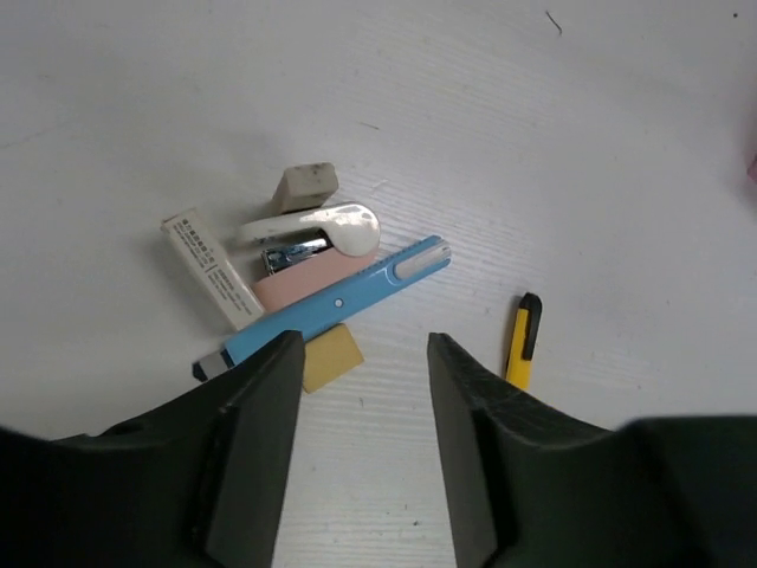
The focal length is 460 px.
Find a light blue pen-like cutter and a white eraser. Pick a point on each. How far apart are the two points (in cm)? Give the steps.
Light blue pen-like cutter: pixel (329, 307), depth ≈ 22.9 cm
White eraser: pixel (201, 251), depth ≈ 19.3 cm
Difference across the image ≈ 5.5 cm
Depth difference = 22.9 - 19.3 = 3.6 cm
Total distance = sqrt(difference across the image^2 + depth difference^2) = sqrt(5.5^2 + 3.6^2) = 6.6 cm
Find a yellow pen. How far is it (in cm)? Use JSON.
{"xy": [529, 308], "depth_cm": 26.8}
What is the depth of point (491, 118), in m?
0.279
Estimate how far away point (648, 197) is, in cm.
31.8
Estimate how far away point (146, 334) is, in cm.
21.0
